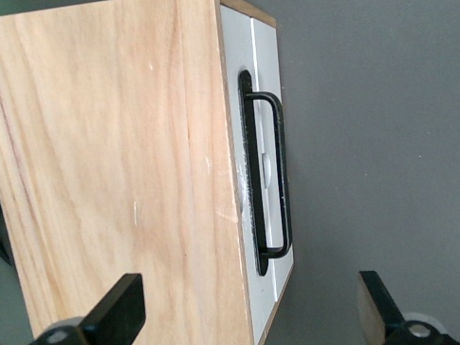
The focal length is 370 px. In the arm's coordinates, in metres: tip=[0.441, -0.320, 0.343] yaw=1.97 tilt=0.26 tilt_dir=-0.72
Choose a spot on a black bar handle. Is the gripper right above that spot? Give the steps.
Black bar handle: at (266, 252)
Going straight down, the gripper lands at: (327, 151)
Error right in the picture ≈ -0.044 m
Error up in the picture ≈ -0.075 m
Picture right, in the arm's axes = (cos(yaw), sin(yaw)) = (cos(1.97), sin(1.97)) = (-0.389, 0.921)
Picture up, in the arm's axes = (-sin(yaw), cos(yaw)) = (-0.921, -0.389)
Move = error right × picture right + error up × picture up = -0.044 × (-0.389, 0.921) + (-0.075) × (-0.921, -0.389) = (0.086, -0.011) m
New position = tip + move = (0.441, -0.320) + (0.086, -0.011) = (0.527, -0.331) m
Length of the move = √(0.086² + (-0.011)²) = 0.087 m
Lined up (within 0.02 m)? 0.087 ≥ 0.02, so no
